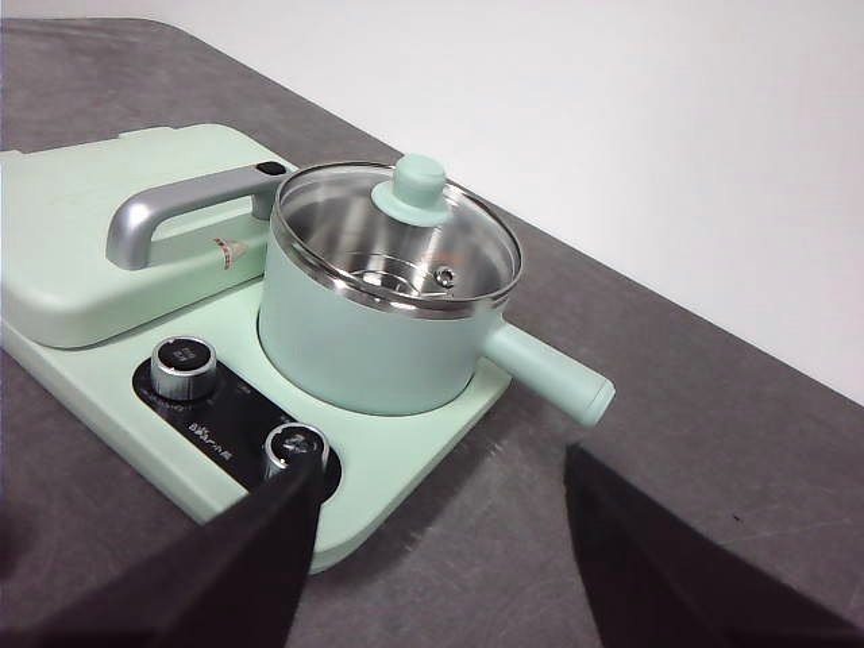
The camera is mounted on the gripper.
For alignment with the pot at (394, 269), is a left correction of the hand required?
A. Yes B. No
A
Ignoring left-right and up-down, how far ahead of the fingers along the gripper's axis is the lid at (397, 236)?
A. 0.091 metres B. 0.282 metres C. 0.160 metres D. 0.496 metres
B
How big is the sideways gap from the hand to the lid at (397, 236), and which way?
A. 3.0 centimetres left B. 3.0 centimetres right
A
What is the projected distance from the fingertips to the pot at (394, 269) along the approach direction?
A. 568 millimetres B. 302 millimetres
B
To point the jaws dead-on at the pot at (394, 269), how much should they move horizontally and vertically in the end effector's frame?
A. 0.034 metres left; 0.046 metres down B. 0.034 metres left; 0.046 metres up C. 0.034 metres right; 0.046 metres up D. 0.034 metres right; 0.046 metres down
A
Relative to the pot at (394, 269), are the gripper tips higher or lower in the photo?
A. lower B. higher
A
